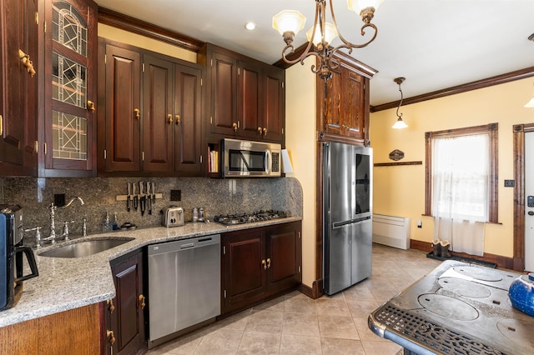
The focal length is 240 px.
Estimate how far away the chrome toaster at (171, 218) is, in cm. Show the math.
Edges: (162, 217), (184, 217)
Real span across the view ≈ 22.9 cm
Span in the image = 184 - 162 = 22 px
Distance = focal length · real span / span in the image = 240 · 22.9 / 22 = 249.8 cm
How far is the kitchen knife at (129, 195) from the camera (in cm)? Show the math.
Edges: (129, 182), (129, 211)
Real span across the view ≈ 28.3 cm
Span in the image = 211 - 182 = 29 px
Distance = focal length · real span / span in the image = 240 · 28.3 / 29 = 234.2 cm
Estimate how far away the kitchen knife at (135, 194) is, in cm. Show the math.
Edges: (135, 182), (135, 210)
Real span across the view ≈ 28.3 cm
Span in the image = 210 - 182 = 28 px
Distance = focal length · real span / span in the image = 240 · 28.3 / 28 = 242.6 cm
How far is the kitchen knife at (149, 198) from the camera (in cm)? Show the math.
Edges: (149, 181), (150, 214)
Real span across the view ≈ 34.7 cm
Span in the image = √((150 - 149)² + (214 - 181)²) = 33 px
Distance = focal length · real span / span in the image = 240 · 34.7 / 33 = 252.4 cm
